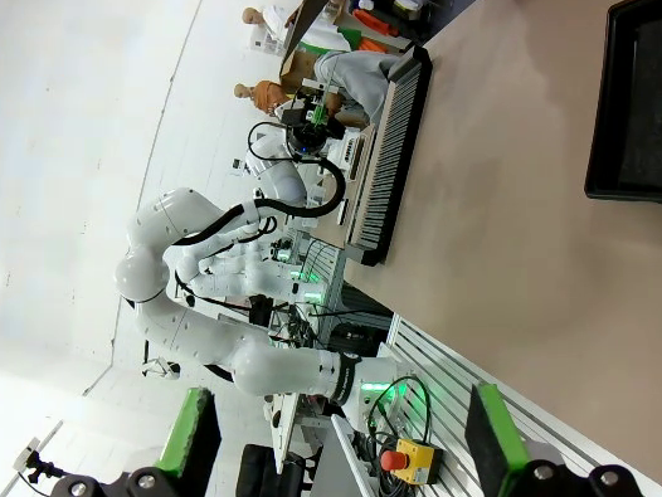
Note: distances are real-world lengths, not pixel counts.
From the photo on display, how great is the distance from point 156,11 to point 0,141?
2.52 meters

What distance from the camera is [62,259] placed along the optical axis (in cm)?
490.0

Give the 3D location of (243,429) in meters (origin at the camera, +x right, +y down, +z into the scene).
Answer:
(-0.897, 1.848, 4.324)

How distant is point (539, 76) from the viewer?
485mm

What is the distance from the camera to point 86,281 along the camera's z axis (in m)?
5.01

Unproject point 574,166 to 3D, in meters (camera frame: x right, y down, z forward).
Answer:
(0.239, -0.082, 0.397)

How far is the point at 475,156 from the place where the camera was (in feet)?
2.04

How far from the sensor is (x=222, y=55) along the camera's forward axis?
5.06 metres

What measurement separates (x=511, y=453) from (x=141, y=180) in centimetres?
551.2

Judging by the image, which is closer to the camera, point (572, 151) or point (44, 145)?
point (572, 151)

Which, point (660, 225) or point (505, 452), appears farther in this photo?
point (660, 225)

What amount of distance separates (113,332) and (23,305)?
129.3 centimetres

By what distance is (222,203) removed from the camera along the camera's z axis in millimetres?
5304

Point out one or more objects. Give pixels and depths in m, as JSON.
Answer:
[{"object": "tabletop", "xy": [529, 234], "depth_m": 0.454}, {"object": "rack", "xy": [387, 164], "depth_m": 0.997}, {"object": "tray", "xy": [658, 96], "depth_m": 0.283}]

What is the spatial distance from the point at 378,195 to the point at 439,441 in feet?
1.77

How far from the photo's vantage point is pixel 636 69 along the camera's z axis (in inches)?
12.34

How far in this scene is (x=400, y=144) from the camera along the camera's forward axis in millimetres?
926

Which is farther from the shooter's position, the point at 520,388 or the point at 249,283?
the point at 249,283
